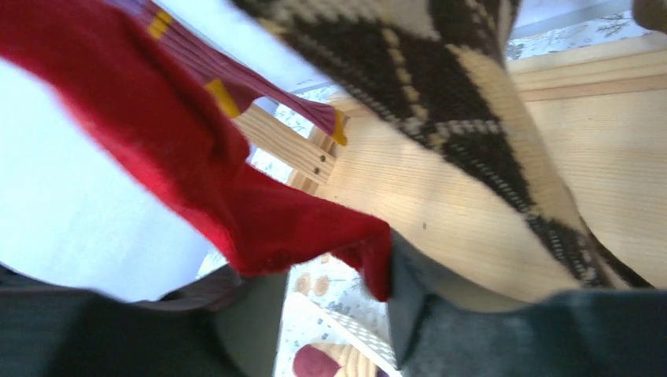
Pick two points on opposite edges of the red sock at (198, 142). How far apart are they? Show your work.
Real span ≈ 2.8 cm
Endpoints: (155, 196), (223, 113)
Span in the image = sqrt((223 - 155)^2 + (196 - 113)^2) = 107 px
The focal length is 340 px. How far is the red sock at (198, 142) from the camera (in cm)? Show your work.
Distance from the camera = focal length * real span / span in the image = 340 * 2.8 / 107 = 8.9 cm
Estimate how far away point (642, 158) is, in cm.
25.2
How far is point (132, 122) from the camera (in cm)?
7.7
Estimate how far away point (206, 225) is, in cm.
9.1
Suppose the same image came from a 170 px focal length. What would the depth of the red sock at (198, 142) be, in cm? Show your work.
Distance from the camera = focal length * real span / span in the image = 170 * 2.8 / 107 = 4.4 cm
